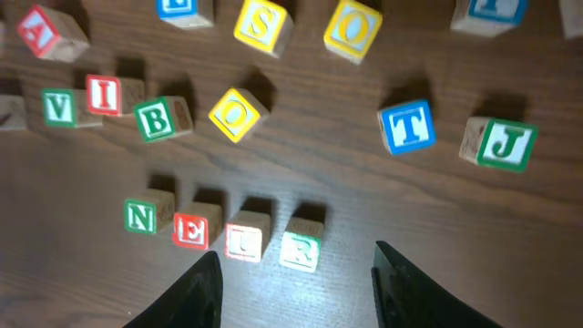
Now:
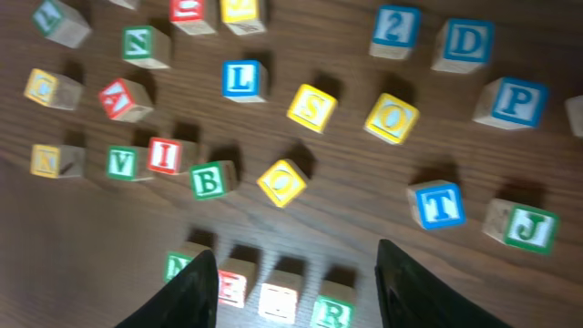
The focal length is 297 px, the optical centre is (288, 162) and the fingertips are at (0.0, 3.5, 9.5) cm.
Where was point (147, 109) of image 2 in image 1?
[80, 45]
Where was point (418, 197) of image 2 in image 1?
[385, 119]
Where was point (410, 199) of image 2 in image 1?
[379, 124]
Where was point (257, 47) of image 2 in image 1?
out of view
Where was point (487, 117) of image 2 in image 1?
[464, 19]
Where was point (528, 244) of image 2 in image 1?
[504, 162]
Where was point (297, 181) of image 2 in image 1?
[251, 112]
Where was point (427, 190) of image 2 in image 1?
[394, 111]
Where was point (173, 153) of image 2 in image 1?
[113, 91]
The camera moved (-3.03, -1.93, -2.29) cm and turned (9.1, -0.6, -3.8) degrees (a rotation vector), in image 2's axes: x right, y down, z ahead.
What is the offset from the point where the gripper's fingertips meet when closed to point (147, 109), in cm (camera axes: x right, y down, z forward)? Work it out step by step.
In image 1: (80, 45)
Lens distortion: small
With the camera's turn undone = (80, 45) rotated by (-9.1, 0.6, 3.8) degrees = (101, 85)
Disparity in x = 101 − 147 = -46 px
Pixels from centre = 101 − 288 = -187 px
Depth = (focal length × move right − pixels from centre × move ahead) ÷ disparity = (297 × (-3.03) − (-187) × (-2.29)) ÷ (-46) = (-899.91 − 428.23) ÷ (-46) = -1328.14 ÷ (-46) = 28.9 cm
Right of the camera ≈ -13.9 cm
Down from the camera ≈ -5.2 cm
Offset = (right, down, depth) − fingertips = (-13.9, -5.2, 28.9) − (0.0, 3.5, 9.5) = (-13.9, -8.7, 19.4) cm
Between the fingers? no
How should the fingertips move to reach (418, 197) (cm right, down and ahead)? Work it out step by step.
In image 1: (385, 119)
Lens distortion: small
With the camera's turn undone = (385, 119) rotated by (-9.1, 0.6, 3.8) degrees = (389, 173)
Disparity in x = 389 − 418 = -29 px
Pixels from centre = 389 − 288 = 101 px
Depth = (focal length × move right − pixels from centre × move ahead) ÷ disparity = (297 × (-3.03) − 101 × (-2.29)) ÷ (-29) = (-899.91 − (-231.29)) ÷ (-29) = -668.62 ÷ (-29) = 23.1 cm
Right of the camera = (x − centre x) × depth ÷ focal length = (418 − 288) × 23.1 ÷ 297 = 10.1 cm
Down from the camera = (y − centre y) × depth ÷ focal length = (197 − 162) × 23.1 ÷ 297 = 2.7 cm
Offset = (right, down, depth) − fingertips = (10.1, 2.7, 23.1) − (0.0, 3.5, 9.5) = (10.1, -0.8, 13.6) cm
Between the fingers? no
